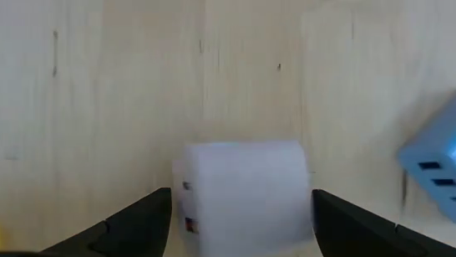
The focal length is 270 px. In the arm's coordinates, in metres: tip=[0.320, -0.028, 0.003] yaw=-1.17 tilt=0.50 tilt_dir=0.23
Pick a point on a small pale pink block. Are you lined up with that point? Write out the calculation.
Small pale pink block: pixel (244, 203)
Where the gripper would land: (239, 199)
Gap right in the picture ≈ -0.001 m
Gap up in the picture ≈ -0.001 m
Picture right, in the arm's axes = (cos(yaw), sin(yaw)) = (cos(-1.17), sin(-1.17)) = (0.390, -0.921)
Picture up, in the arm's axes = (-sin(yaw), cos(yaw)) = (0.921, 0.390)
Move = gap right * picture right + gap up * picture up = -0.001 * (0.390, -0.921) + (-0.001) * (0.921, 0.390) = (-0.001, 0.001) m
Target = tip + move = (0.320, -0.028) + (-0.001, 0.001) = (0.319, -0.027) m
Length of the move = sqrt((-0.001)^2 + 0.001^2) = 0.001 m
Lined up (within 0.02 m)? 0.001 < 0.02, so yes
